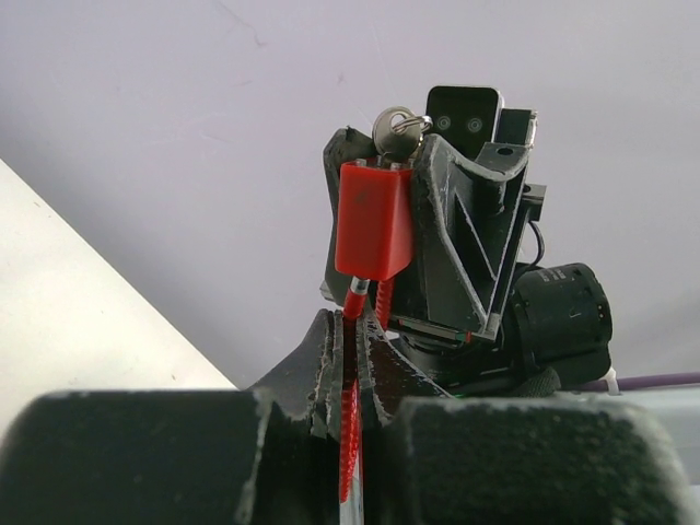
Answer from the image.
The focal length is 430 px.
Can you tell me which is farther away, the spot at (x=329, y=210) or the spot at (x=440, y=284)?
spot at (x=329, y=210)
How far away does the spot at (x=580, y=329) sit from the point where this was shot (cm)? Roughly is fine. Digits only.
25
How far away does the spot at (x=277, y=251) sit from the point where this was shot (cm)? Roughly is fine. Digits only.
53
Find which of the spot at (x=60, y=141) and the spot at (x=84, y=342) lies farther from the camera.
spot at (x=60, y=141)
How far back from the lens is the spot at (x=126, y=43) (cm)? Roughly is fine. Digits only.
47
